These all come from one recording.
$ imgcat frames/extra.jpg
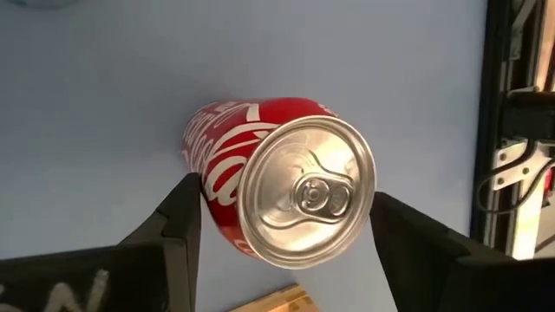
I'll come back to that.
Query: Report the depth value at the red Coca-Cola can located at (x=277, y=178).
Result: Roughly 9.1 cm.
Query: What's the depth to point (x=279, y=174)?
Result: Roughly 9.1 cm.
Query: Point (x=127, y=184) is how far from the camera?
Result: Roughly 17.6 cm.
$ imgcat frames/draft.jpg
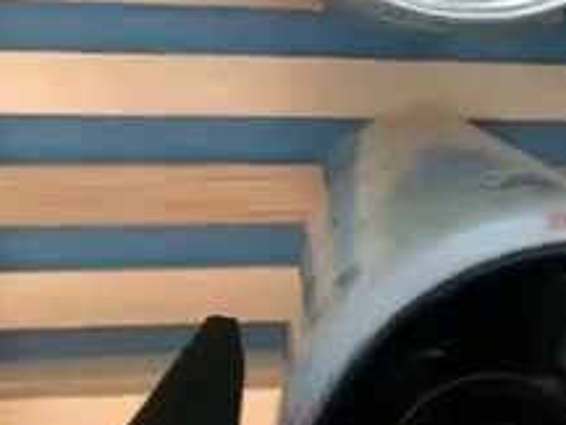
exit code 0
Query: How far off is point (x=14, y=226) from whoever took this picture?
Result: Roughly 22.4 cm.
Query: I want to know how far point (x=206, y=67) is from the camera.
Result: Roughly 21.4 cm.
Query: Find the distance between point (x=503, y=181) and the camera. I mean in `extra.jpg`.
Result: Roughly 32.9 cm.
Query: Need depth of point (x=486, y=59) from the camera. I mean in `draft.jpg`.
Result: Roughly 20.9 cm.
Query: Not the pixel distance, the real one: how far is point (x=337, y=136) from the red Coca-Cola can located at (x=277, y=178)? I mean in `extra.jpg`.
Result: Roughly 2.5 cm.
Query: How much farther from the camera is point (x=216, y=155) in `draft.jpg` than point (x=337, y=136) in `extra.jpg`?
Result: 12.2 cm.
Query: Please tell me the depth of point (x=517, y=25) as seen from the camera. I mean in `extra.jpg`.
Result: Roughly 27.9 cm.
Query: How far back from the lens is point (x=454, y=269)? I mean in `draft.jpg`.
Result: Roughly 7.1 cm.
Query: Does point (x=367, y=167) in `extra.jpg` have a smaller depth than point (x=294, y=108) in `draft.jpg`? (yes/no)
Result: Yes.
